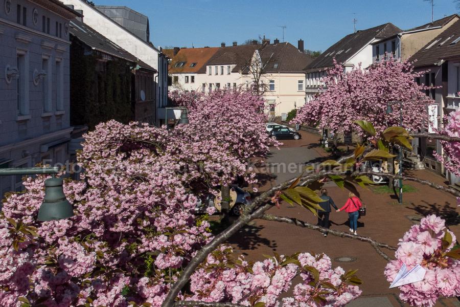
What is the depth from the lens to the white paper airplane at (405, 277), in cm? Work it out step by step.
Edges: (390, 283), (425, 274)
True size across the line of sight ≈ 19.9 cm
Apparent size = √((425 - 390)² + (283 - 274)²) = 36 px
Focal length ≈ 570 px
Distance from the camera = focal length × true size / apparent size = 570 × 19.9 / 36 = 315.1 cm
